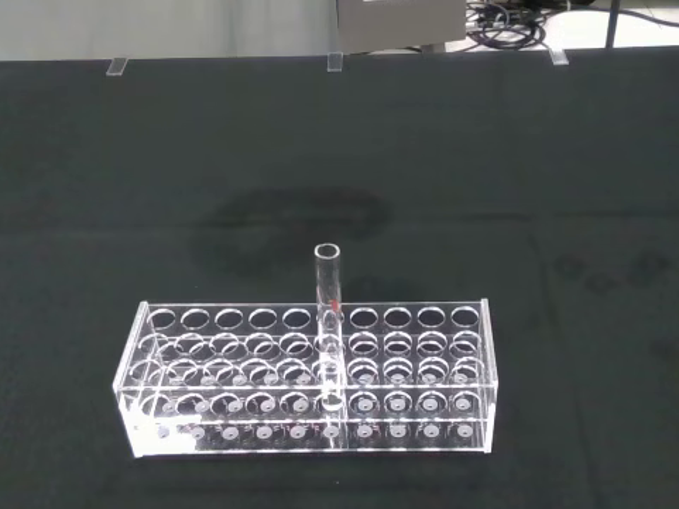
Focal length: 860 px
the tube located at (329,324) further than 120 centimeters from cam no
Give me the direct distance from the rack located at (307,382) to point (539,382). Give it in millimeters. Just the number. 181
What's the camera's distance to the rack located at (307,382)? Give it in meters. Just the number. 0.601
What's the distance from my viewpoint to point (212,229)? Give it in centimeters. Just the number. 80.4
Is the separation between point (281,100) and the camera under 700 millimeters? no
